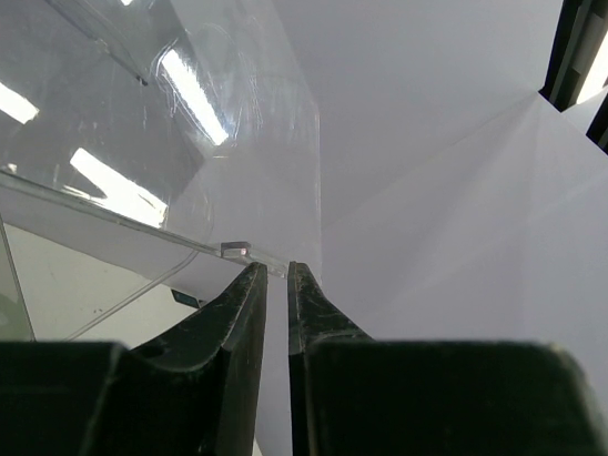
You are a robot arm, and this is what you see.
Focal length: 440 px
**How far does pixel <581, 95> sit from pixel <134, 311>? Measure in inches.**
around 113.0 inches

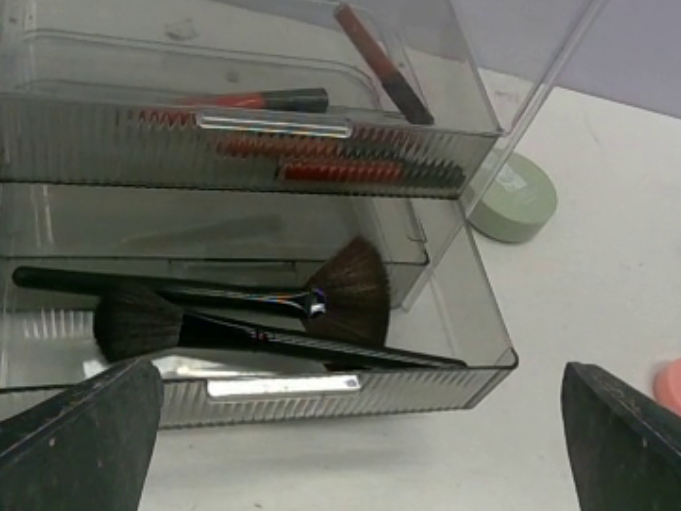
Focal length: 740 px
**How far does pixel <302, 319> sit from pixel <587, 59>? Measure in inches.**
around 17.8 inches

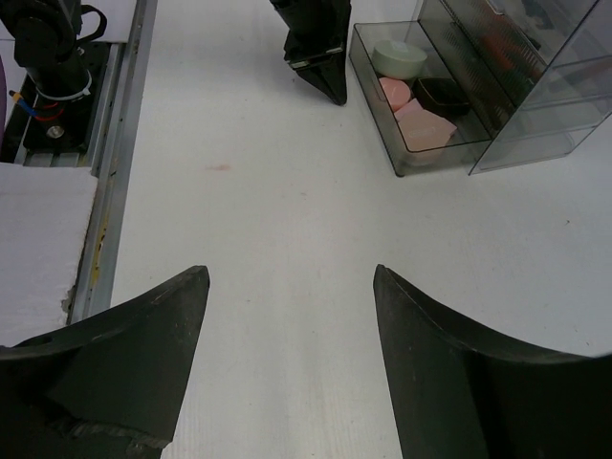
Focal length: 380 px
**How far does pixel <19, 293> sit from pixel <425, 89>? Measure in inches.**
around 20.7 inches

